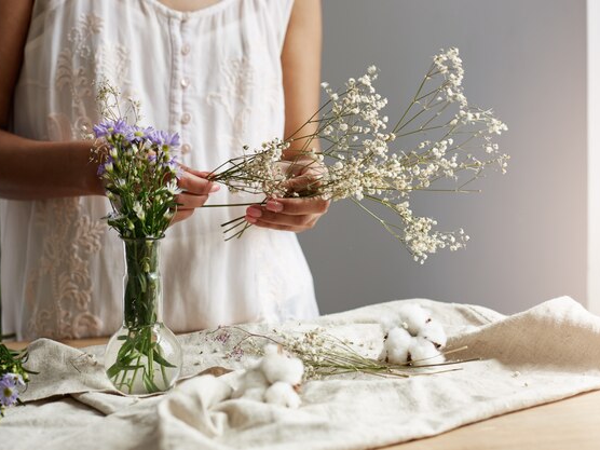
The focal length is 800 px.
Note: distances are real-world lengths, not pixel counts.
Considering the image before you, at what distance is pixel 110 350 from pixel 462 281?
1.32 meters

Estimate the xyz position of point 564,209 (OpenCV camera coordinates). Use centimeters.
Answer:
(64, -4, 195)

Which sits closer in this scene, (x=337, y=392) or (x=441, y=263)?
(x=337, y=392)

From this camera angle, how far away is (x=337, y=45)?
2287mm

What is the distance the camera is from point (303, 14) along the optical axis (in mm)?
1713

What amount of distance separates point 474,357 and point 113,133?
0.63 m

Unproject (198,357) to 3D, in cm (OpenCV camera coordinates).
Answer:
(-16, 20, 123)

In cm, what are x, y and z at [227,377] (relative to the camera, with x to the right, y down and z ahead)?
(-9, 20, 103)

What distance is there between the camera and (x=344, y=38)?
2.27m

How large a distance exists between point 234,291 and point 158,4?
588 mm

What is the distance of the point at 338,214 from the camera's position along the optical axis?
90.7 inches

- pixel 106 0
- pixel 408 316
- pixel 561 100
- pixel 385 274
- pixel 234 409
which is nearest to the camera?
pixel 234 409

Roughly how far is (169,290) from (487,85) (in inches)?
39.4

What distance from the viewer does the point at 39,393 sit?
1.03 m

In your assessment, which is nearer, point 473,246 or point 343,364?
point 343,364

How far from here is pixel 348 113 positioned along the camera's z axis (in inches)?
44.7

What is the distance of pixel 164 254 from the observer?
1.56 meters

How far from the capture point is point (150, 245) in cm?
100

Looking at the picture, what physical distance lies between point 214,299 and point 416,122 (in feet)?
2.91

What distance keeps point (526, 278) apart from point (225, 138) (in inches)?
35.1

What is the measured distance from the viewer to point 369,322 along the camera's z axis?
1.43m

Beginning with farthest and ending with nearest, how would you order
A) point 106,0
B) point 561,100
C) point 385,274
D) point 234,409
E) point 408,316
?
1. point 385,274
2. point 561,100
3. point 106,0
4. point 408,316
5. point 234,409
